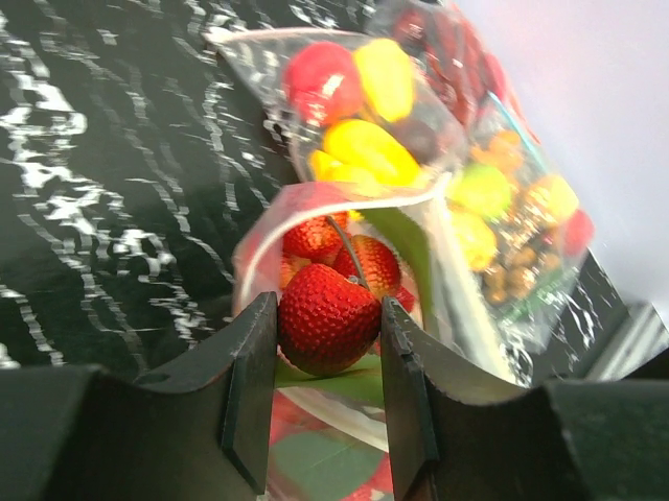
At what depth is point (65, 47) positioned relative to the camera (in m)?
0.350

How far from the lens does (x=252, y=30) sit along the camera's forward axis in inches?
17.69

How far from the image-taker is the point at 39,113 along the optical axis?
12.83 inches

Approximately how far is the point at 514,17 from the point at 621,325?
0.512 meters

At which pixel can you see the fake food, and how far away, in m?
[326,303], 0.134 m

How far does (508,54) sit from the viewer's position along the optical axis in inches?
26.17

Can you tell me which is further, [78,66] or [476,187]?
[476,187]

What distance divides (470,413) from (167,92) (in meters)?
0.413

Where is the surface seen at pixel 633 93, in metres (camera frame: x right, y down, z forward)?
(0.418, -0.226, 0.566)

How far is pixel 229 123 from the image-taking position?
15.90 inches

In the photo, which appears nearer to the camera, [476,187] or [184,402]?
[184,402]

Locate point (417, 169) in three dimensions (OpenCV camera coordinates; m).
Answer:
(0.086, -0.089, 0.429)

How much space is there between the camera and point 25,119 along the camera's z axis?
1.050ft

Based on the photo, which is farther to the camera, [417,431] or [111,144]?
[111,144]

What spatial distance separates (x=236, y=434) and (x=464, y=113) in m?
0.497

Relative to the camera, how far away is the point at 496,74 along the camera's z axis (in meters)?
0.579

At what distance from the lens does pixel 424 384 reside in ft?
0.242

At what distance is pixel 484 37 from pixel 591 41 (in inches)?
6.58
